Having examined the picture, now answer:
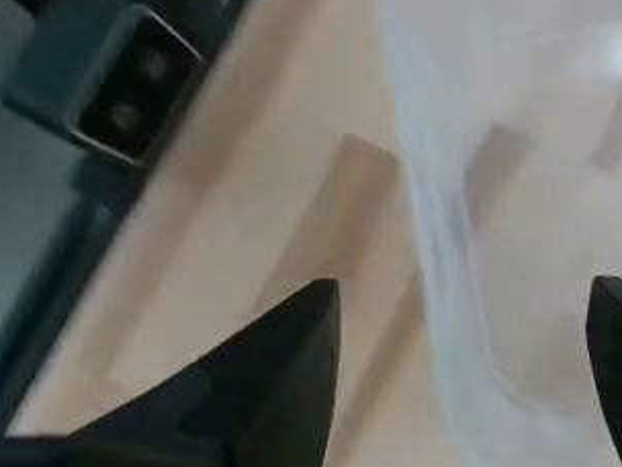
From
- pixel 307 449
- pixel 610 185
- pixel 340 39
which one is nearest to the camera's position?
pixel 307 449

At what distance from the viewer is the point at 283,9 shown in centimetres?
24.3

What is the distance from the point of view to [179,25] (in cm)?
21.7

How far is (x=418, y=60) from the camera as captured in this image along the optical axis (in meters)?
0.229

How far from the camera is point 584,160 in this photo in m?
0.212

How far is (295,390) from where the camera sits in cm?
8.1

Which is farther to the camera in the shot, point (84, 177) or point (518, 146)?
point (84, 177)

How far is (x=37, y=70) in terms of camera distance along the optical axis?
19.8cm

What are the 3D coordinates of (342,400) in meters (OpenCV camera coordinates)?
(0.011, 0.055, 0.224)

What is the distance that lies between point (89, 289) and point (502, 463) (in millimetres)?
154

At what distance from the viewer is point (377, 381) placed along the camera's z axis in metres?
0.222

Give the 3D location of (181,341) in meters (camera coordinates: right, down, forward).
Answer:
(-0.043, 0.037, 0.240)

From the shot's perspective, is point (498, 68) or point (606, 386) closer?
point (606, 386)

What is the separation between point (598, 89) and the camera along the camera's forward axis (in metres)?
0.213

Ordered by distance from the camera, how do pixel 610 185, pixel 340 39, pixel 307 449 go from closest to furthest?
1. pixel 307 449
2. pixel 610 185
3. pixel 340 39

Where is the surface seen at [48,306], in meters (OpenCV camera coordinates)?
(-0.091, 0.025, 0.252)

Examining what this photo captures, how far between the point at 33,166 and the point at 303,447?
3.769ft

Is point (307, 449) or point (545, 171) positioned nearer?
point (307, 449)

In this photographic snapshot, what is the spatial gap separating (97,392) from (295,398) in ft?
0.599

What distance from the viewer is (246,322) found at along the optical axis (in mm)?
234

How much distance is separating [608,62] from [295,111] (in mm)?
110

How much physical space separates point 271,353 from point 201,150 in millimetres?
175

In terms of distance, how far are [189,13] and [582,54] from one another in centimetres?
13.3
